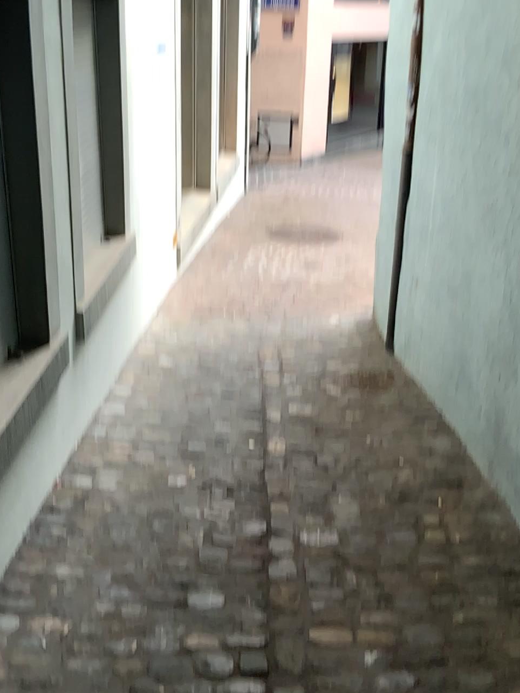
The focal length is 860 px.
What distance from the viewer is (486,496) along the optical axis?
3232mm

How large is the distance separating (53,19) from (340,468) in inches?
76.6

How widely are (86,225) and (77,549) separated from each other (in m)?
1.47

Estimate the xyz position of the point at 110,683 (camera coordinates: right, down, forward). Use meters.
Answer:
(-0.38, 0.85, 2.23)

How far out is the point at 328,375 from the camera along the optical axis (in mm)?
4249

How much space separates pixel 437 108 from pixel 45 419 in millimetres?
2173

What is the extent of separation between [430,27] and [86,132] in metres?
1.63

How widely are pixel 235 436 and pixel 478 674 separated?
5.16 ft

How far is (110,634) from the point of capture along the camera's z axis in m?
2.39

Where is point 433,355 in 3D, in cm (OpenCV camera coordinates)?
(81, 4, 399)

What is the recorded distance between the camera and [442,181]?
12.5ft

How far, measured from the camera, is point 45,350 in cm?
293

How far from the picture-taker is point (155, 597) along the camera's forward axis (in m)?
2.56

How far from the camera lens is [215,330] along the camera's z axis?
4750 mm

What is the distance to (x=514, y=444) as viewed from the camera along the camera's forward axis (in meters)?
3.01

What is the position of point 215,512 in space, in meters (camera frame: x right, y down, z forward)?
(-0.16, 0.58, 3.03)

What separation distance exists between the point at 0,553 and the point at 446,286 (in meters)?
2.20

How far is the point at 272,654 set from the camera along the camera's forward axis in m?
2.35
